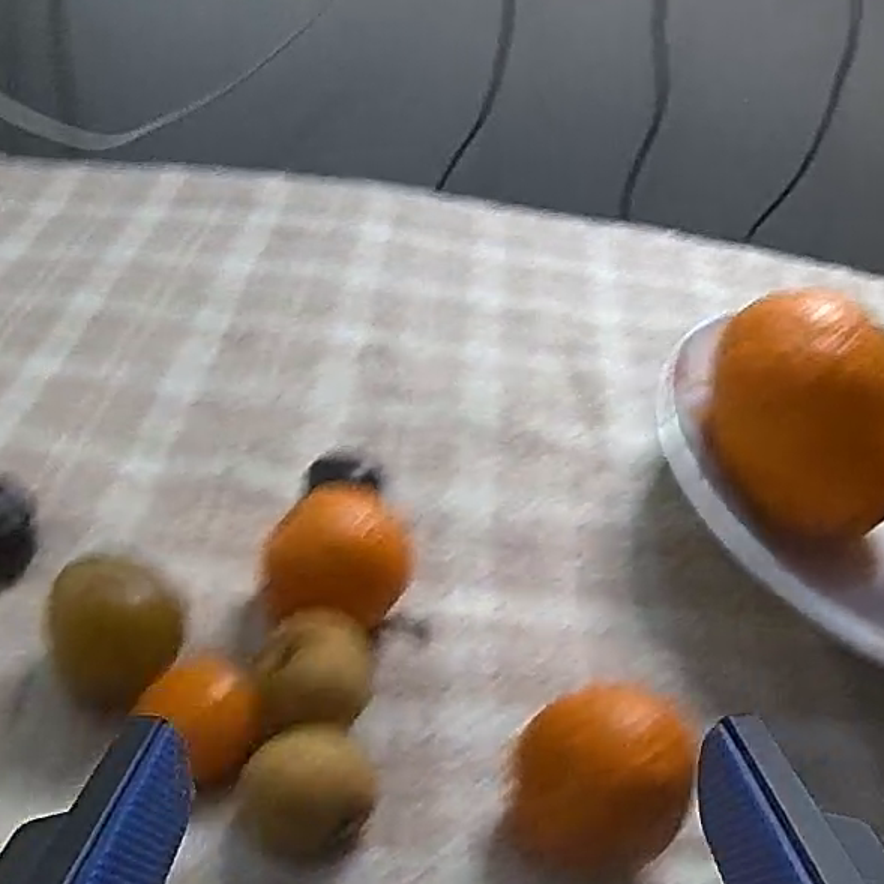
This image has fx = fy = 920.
[request] If a tool must reach the olive-brown round fruit at pixel (116, 626) from the side facing the brown fruit at pixel (315, 667), is that left or right, from the camera's view? Format: JSON
[reply] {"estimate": "right"}
[request] Supposing the image were spun a quarter turn twice, would the brown fruit at pixel (315, 667) lie to the left or right of the olive-brown round fruit at pixel (116, 626)? Format: JSON
[reply] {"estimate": "left"}
